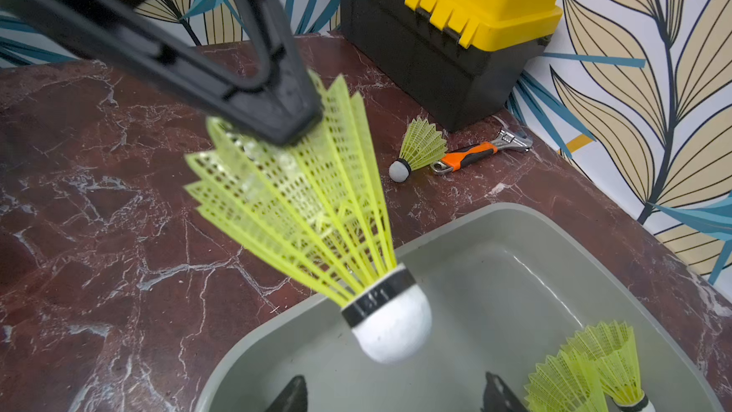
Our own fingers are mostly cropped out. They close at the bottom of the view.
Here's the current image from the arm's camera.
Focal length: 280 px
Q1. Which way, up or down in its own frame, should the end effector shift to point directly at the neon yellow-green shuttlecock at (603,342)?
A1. down

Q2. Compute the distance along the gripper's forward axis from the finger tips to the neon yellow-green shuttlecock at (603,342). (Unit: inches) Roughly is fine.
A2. 6 in

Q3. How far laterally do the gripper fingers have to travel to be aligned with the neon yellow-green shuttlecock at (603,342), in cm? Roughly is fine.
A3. right: 21 cm

